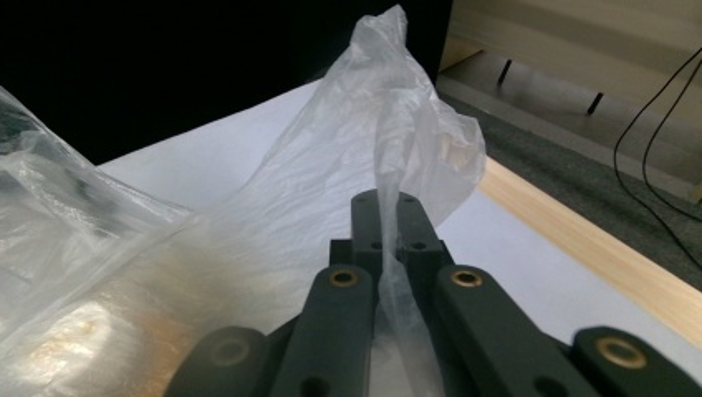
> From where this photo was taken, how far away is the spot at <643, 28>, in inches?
Looks like 42.2 inches.
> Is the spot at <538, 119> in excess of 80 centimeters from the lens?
Yes.
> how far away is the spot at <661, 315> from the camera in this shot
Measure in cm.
Its depth is about 28.8 centimeters.
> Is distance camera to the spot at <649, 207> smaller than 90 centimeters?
No.
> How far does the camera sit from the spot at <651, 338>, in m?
Approximately 0.267 meters.
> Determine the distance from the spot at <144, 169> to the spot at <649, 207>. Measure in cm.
Roughly 149.4 centimeters.
